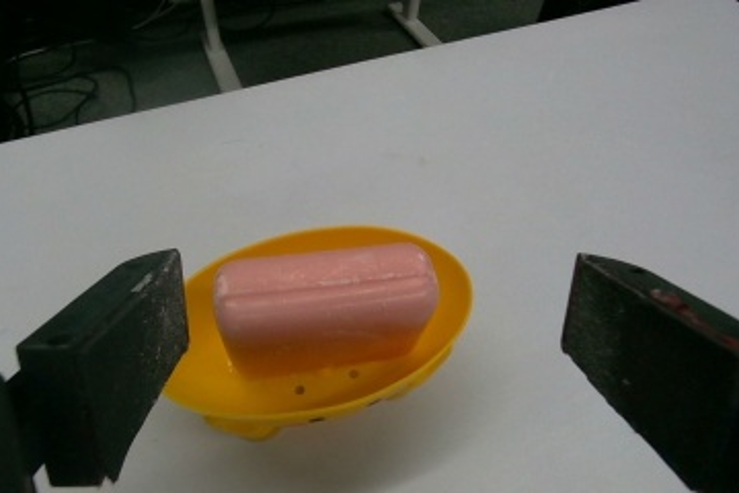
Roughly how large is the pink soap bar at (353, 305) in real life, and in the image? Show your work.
Physical size ≈ 7.5 cm
Opposite edges: (218, 320), (437, 297)
Apparent size = √((437 − 218)² + (320 − 297)²) = 220 px
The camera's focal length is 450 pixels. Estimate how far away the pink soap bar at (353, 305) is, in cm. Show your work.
Depth = focal length × physical size ÷ apparent size = 450 × 7.5 ÷ 220 = 15.3 cm
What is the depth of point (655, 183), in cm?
29.5
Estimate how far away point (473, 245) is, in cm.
26.0
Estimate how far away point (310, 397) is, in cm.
18.0
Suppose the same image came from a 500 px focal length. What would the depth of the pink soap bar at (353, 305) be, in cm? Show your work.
Depth = focal length × physical size ÷ apparent size = 500 × 7.5 ÷ 220 = 17.0 cm
